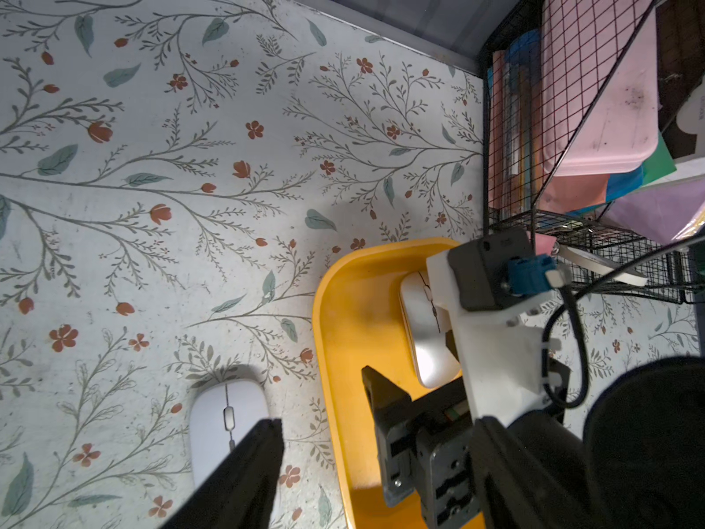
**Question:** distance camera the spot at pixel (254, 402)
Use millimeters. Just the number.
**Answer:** 242

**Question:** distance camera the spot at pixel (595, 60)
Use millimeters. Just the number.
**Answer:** 242

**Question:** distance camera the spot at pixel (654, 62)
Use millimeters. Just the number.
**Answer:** 239

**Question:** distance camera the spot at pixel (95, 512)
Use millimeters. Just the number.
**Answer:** 220

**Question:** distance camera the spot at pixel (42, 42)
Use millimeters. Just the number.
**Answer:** 248

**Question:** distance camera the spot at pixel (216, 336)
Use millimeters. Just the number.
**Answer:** 256

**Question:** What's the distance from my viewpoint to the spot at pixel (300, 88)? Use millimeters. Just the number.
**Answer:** 305

